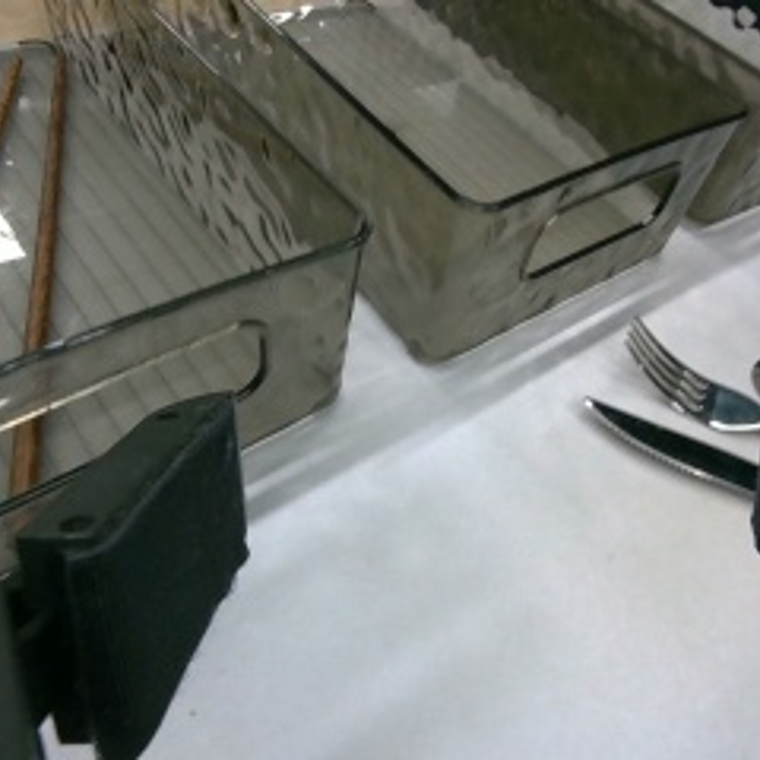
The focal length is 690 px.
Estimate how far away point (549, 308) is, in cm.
28.8
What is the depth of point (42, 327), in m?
0.229
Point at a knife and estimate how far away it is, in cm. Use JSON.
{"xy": [701, 460], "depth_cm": 25.1}
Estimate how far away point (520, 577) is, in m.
0.214
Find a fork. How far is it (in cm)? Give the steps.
Location: (704, 400)
Edges: (627, 343), (752, 430)
Size in the image = sqrt((752 - 627)^2 + (430 - 343)^2) = 152 px
Actual size ≈ 5.9 cm
Distance = focal length * actual size / size in the image = 690 * 5.9 / 152 = 26.8 cm
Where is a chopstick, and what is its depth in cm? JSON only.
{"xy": [23, 467], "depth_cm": 19.6}
